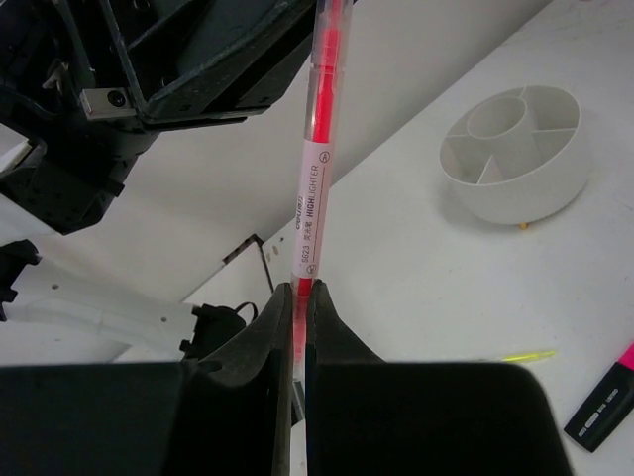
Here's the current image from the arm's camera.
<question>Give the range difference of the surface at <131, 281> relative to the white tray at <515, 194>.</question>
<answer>15.8 inches.</answer>
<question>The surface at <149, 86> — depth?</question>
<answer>5.4 inches.</answer>
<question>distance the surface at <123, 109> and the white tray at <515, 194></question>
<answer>14.8 inches.</answer>
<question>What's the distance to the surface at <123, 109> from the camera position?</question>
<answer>5.6 inches.</answer>
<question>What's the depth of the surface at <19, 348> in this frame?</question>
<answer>32.8 inches.</answer>
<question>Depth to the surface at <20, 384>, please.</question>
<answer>1.3 inches.</answer>
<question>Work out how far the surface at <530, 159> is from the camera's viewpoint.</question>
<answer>16.2 inches.</answer>
